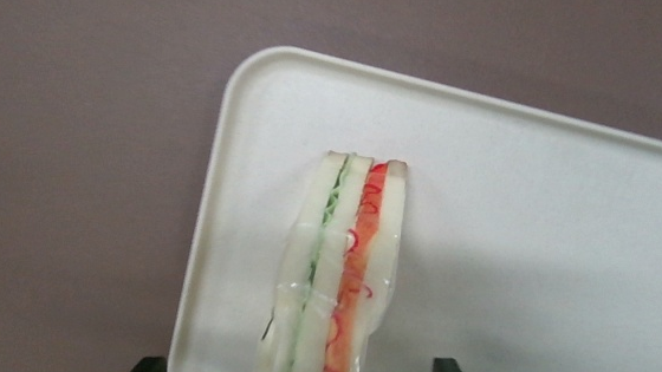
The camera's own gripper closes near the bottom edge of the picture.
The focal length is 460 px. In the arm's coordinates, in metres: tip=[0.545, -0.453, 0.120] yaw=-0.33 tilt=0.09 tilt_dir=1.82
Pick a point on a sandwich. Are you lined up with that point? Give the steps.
Sandwich: at (331, 297)
Going straight down, the gripper lands at: (309, 345)
Error right in the picture ≈ 0.008 m
Error up in the picture ≈ 0.017 m
Picture right, in the arm's axes = (cos(yaw), sin(yaw)) = (cos(-0.33), sin(-0.33)) = (0.946, -0.324)
Picture up, in the arm's axes = (-sin(yaw), cos(yaw)) = (0.324, 0.946)
Move = error right * picture right + error up * picture up = 0.008 * (0.946, -0.324) + 0.017 * (0.324, 0.946) = (0.013, 0.013) m
New position = tip + move = (0.545, -0.453) + (0.013, 0.013) = (0.558, -0.440) m
Length of the move = sqrt(0.013^2 + 0.013^2) = 0.018 m
Lined up (within 0.02 m)? 0.018 < 0.02, so yes
